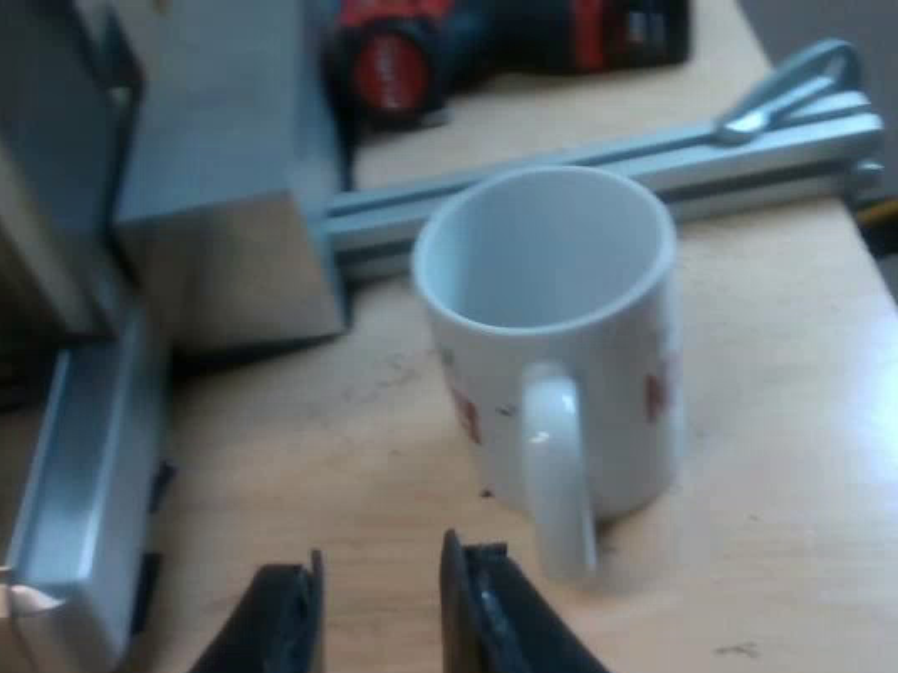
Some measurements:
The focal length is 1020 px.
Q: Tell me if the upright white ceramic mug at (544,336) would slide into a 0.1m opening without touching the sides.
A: Yes.
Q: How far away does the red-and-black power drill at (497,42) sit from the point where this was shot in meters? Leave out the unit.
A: 0.55
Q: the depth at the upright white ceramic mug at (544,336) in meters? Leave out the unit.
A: 0.30
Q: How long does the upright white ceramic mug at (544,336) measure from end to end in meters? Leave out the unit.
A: 0.12
